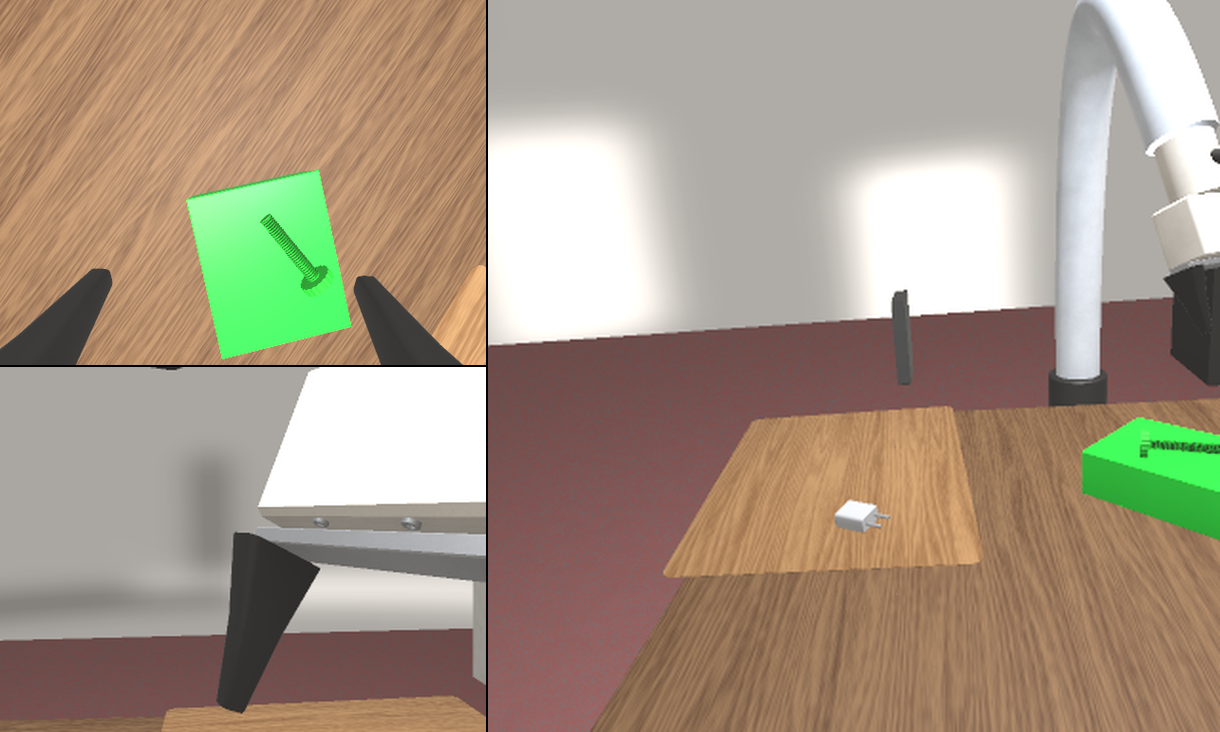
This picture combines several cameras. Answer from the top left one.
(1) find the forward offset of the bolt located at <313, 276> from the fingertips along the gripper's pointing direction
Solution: Still 3.5 in.
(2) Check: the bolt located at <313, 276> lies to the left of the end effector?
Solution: no
